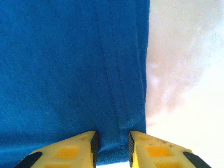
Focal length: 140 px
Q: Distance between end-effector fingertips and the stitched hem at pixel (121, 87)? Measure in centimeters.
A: Roughly 4 cm.
